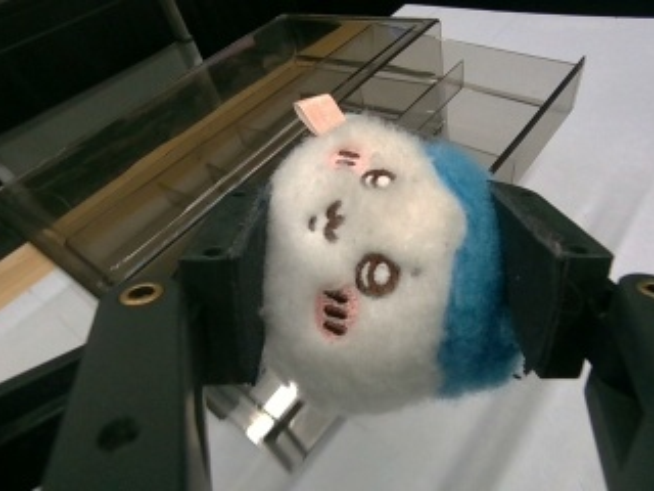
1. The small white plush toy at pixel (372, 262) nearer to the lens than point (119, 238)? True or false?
True
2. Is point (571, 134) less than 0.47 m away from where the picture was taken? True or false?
True
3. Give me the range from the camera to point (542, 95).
Roughly 23.3 cm from the viewpoint.
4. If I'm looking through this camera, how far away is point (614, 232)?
24.9 cm or so.
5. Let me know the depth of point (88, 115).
Maybe 142.8 cm.
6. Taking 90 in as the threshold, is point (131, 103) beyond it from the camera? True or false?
False
